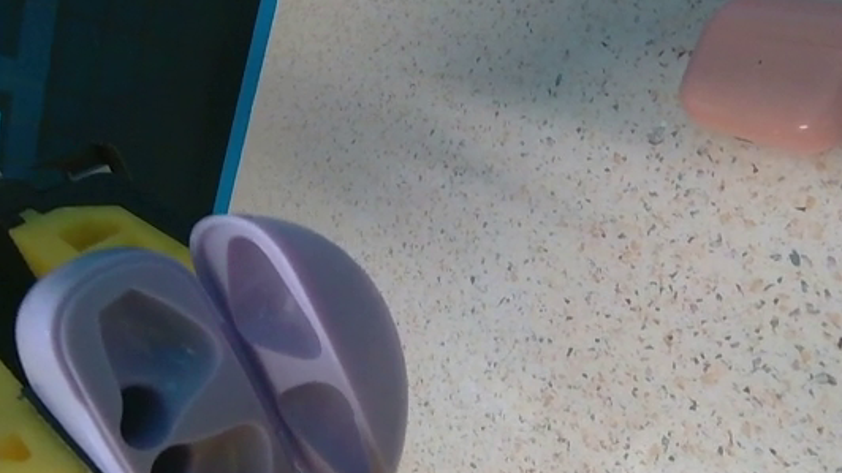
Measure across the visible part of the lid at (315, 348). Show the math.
True span: about 2.2 cm
Edge pixels: (262, 377), (386, 310)
Apparent span = sqrt((386 - 262)^2 + (377 - 310)^2) = 141 px
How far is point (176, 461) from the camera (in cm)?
8.7
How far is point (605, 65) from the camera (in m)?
0.265
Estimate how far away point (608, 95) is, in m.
0.262
